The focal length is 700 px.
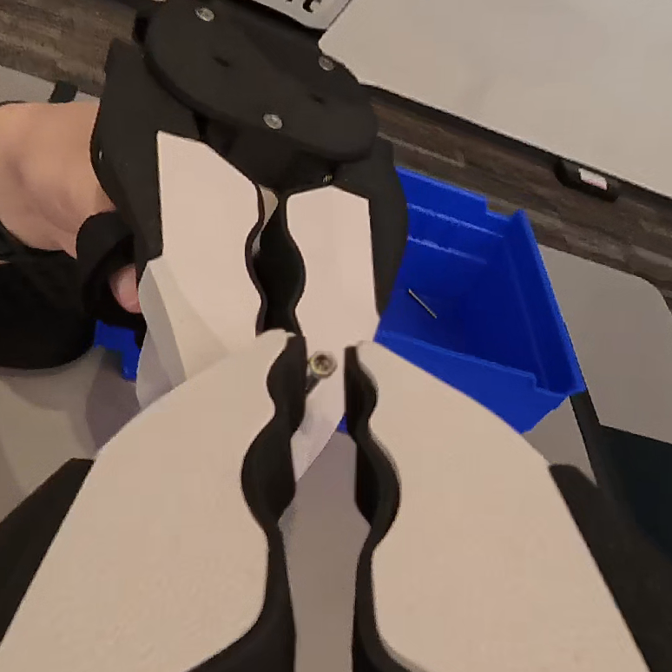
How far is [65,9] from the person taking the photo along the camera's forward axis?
2.538 metres

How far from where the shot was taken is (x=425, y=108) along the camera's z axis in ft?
10.012

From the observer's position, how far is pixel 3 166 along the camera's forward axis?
286 mm

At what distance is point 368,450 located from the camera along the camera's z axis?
0.096 meters

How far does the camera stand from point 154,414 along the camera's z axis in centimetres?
10.1

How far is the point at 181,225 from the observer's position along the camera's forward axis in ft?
0.561

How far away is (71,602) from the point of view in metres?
0.071

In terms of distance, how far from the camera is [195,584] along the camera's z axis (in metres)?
0.073

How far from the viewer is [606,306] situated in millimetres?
752
